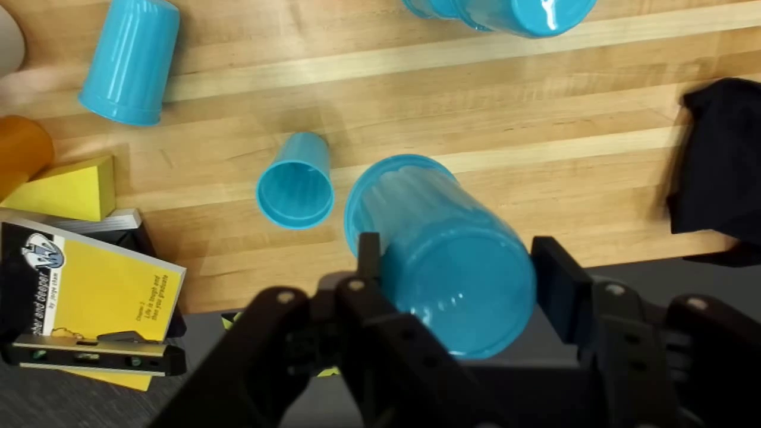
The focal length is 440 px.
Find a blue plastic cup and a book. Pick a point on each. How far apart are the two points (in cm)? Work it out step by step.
Blue plastic cup: pixel (294, 188), depth ≈ 49.0 cm
Book: pixel (85, 289), depth ≈ 53.8 cm
Offset across the image ≈ 29.3 cm
Depth offset = 53.8 - 49.0 = 4.8 cm
Distance = √(offset across the image² + depth offset²) = √(29.3² + 4.8²) = 29.7 cm
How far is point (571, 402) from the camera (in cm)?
8.6
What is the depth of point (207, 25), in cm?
45.0
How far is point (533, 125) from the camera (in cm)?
51.2
